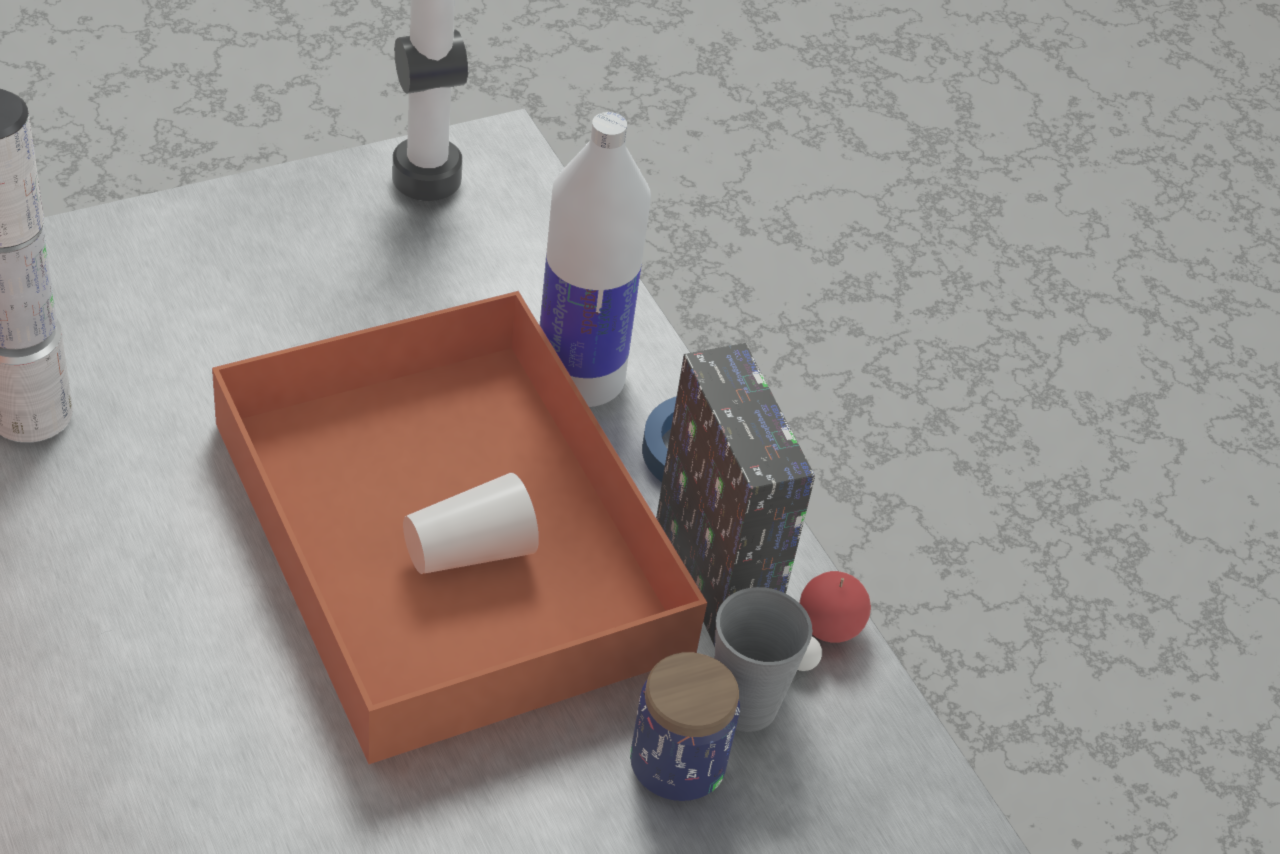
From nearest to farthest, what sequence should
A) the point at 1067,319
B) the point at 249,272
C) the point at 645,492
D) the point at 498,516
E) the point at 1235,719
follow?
1. the point at 498,516
2. the point at 645,492
3. the point at 249,272
4. the point at 1235,719
5. the point at 1067,319

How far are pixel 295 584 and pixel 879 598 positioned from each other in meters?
1.150

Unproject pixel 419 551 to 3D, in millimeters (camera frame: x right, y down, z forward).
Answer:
(-190, 107, 1784)

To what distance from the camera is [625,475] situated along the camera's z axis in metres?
1.827

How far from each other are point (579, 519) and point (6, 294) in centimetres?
53.4

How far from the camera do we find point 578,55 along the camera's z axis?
3.464m

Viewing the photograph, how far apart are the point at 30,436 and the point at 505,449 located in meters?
0.428

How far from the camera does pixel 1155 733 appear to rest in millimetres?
2639

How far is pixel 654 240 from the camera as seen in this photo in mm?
3173

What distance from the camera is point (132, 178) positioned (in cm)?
314.6

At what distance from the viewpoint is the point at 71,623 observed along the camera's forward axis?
1.751m

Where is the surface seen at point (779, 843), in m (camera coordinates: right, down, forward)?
(0.113, 0.336, 1.677)

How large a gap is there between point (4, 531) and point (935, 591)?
134.8 centimetres

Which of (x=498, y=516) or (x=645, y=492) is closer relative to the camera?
(x=498, y=516)

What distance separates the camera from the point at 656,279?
3114mm

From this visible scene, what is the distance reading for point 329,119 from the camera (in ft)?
10.784

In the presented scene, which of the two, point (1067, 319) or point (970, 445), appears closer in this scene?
point (970, 445)
